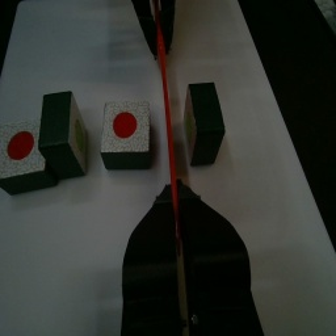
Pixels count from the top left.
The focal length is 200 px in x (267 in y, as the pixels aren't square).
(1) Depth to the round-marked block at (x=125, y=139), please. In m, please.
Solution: 0.147 m
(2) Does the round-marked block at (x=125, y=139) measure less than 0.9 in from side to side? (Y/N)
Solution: N
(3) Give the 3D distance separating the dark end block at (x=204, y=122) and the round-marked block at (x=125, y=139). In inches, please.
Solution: 2.2 in
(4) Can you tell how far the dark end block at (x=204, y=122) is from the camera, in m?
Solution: 0.138 m
